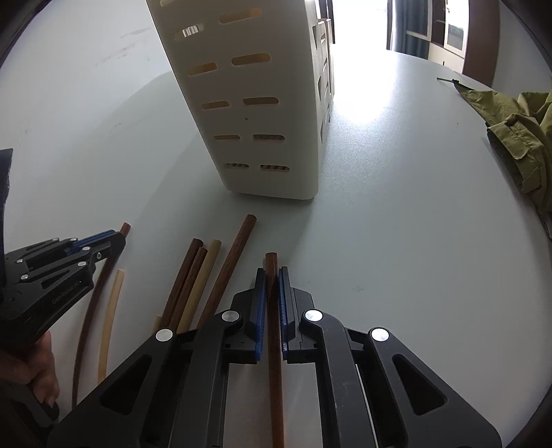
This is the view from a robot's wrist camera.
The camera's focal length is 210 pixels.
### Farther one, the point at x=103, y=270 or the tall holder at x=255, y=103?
The point at x=103, y=270

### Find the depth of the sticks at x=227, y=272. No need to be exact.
Approx. 135 millimeters

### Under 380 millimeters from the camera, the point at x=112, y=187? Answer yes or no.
Yes

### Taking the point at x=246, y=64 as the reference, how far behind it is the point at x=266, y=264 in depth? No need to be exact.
Approx. 55 millimeters

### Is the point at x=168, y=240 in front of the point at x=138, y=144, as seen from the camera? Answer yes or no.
Yes

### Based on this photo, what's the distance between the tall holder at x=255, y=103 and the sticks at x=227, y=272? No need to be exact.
Approx. 103 millimeters

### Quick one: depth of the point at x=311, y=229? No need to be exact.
Approx. 146 millimeters

